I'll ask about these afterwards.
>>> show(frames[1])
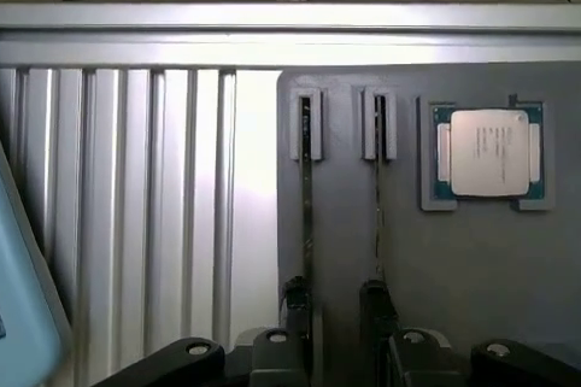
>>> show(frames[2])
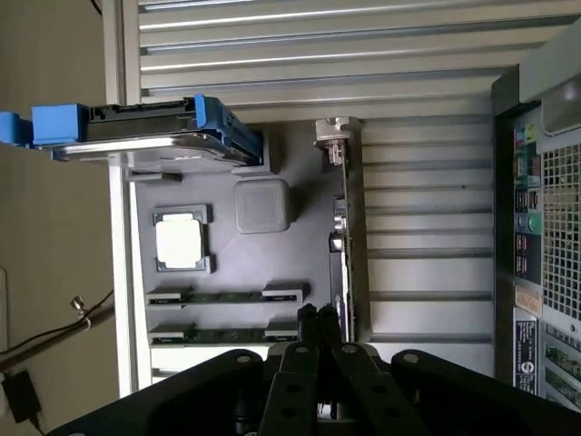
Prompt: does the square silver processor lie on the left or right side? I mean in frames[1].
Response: right

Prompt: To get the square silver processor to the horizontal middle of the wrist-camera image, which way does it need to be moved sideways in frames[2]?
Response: right

